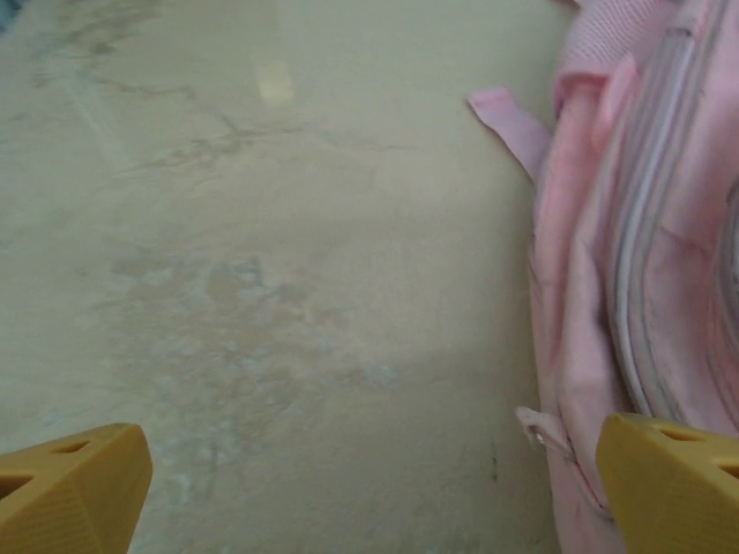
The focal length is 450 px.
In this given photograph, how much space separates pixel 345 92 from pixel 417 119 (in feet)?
0.17

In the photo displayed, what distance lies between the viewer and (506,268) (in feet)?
0.66

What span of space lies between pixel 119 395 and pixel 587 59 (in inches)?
9.74

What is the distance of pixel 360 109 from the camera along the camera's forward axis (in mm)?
271

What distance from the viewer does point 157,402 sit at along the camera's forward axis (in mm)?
177

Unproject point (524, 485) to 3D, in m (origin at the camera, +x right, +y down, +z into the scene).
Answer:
(0.054, 0.072, 0.152)

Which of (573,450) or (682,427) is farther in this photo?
(573,450)

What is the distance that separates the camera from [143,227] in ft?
0.75

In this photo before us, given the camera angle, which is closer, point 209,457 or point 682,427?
point 682,427

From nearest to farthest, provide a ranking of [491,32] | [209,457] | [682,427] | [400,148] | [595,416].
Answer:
1. [682,427]
2. [595,416]
3. [209,457]
4. [400,148]
5. [491,32]

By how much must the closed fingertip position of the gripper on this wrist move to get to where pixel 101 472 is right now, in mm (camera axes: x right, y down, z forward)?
(-48, 1, -14)

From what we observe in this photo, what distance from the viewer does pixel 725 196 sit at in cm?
13.7

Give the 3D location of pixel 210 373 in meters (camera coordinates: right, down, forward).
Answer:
(-0.063, 0.040, 0.182)

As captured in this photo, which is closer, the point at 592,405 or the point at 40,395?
the point at 592,405

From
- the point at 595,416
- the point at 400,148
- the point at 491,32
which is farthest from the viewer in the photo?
the point at 491,32

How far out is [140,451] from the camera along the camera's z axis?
0.09 m

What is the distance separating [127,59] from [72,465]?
0.34m

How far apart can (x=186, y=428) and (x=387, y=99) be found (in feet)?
0.70

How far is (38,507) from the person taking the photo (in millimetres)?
65

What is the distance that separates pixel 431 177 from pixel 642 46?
10.6cm

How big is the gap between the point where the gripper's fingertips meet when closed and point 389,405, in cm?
7.8

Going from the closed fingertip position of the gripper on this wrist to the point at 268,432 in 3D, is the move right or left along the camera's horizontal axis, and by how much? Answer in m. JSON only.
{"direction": "left", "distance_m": 0.037}

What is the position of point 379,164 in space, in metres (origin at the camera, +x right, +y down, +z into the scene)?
(0.008, -0.059, 0.244)

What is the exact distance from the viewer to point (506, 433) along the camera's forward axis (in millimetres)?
162

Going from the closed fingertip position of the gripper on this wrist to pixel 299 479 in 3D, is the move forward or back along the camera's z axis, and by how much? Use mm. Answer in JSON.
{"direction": "forward", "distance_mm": 64}

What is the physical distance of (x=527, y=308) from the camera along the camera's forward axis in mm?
189

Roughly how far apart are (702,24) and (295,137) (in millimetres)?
193
